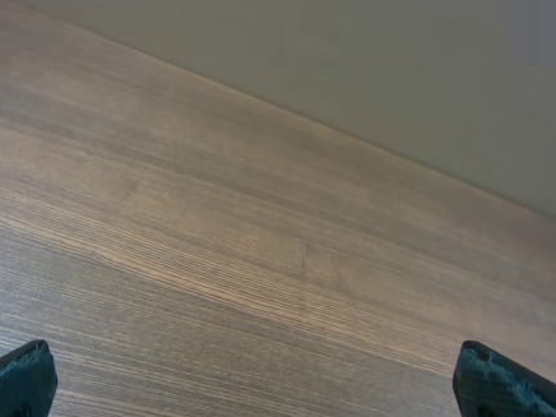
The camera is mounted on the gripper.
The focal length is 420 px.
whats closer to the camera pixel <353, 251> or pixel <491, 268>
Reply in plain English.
That's pixel <353, 251>.
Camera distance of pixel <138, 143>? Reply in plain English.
It's about 41 centimetres away.
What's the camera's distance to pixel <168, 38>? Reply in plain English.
It's about 57 centimetres away.
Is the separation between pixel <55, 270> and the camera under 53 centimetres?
yes
